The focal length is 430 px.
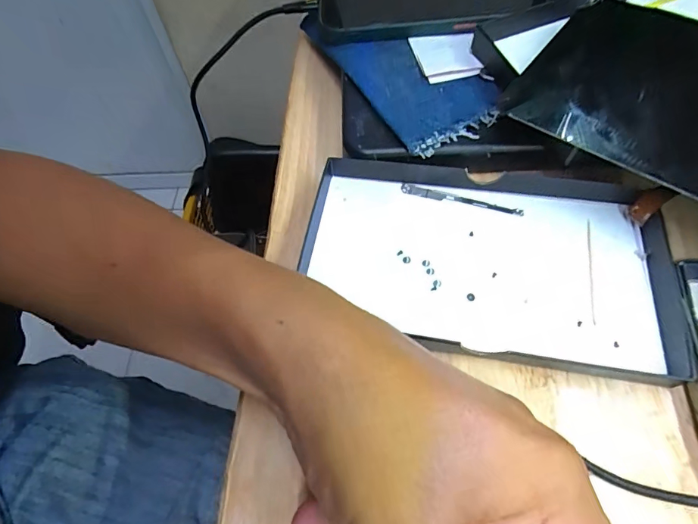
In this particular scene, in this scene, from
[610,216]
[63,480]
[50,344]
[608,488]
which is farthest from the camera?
[50,344]

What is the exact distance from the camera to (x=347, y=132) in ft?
0.824

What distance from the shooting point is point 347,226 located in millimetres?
241

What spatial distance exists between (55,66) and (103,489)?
1035mm

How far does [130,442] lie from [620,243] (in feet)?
1.095

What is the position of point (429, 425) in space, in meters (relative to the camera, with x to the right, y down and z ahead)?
(0.023, 0.046, 0.122)

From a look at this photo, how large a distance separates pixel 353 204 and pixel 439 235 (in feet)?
0.169

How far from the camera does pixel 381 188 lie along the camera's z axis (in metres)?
0.255

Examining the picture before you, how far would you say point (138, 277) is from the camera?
164 mm

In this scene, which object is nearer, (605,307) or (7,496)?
(605,307)

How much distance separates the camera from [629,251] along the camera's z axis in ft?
0.745

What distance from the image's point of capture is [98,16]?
0.856 m

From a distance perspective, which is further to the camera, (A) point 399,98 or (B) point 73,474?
(B) point 73,474

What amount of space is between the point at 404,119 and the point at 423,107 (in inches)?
0.58

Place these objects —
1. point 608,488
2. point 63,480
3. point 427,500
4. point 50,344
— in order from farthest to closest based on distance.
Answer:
point 50,344
point 63,480
point 608,488
point 427,500

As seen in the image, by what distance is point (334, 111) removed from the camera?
0.905 ft

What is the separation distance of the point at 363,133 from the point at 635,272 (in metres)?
0.159

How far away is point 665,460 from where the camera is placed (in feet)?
0.599

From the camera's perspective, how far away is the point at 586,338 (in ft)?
0.669

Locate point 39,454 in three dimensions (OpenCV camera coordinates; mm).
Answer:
(-218, 136, 300)

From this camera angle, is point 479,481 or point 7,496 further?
point 7,496

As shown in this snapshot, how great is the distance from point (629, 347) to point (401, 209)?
128mm

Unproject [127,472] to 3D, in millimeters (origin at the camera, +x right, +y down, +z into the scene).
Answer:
(-151, 143, 291)
